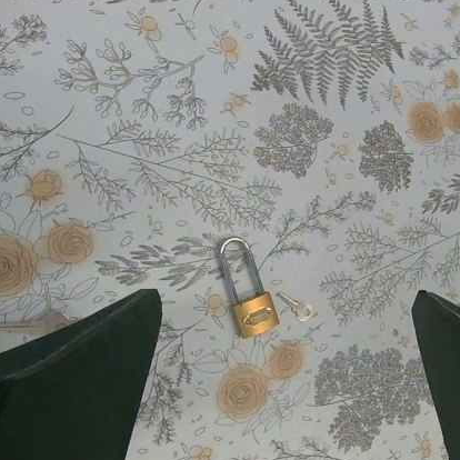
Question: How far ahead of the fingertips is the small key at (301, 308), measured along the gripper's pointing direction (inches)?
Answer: Still 4.1 in.

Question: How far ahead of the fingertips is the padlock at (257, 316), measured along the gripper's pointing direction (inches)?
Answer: Still 3.3 in.

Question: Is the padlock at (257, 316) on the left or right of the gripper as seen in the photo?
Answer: Confirmed: left.

